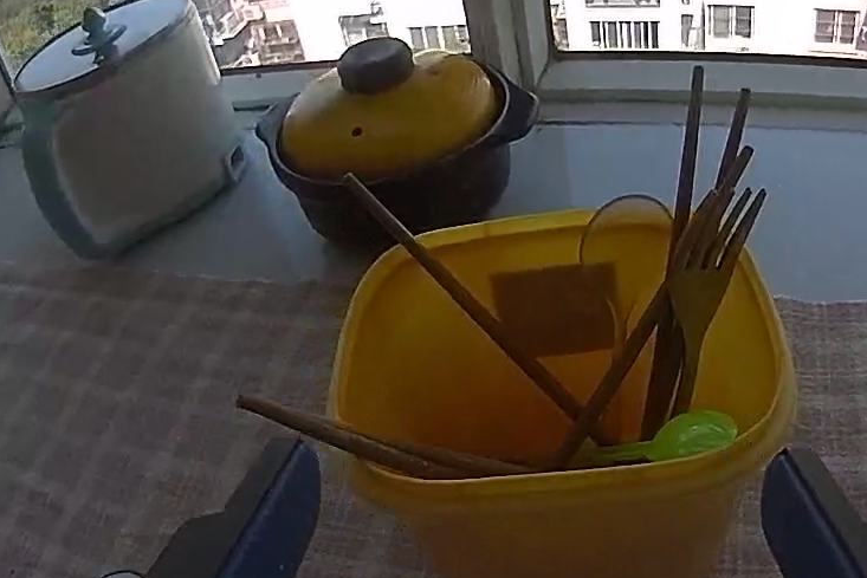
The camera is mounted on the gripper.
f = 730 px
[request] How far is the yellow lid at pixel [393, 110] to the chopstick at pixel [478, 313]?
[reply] approx 21.1 cm
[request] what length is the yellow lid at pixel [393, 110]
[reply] That's around 14.4 cm.
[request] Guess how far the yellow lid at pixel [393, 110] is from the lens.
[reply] Its depth is about 44.0 cm.
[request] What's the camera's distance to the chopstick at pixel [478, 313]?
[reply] I'd say 27.4 cm.
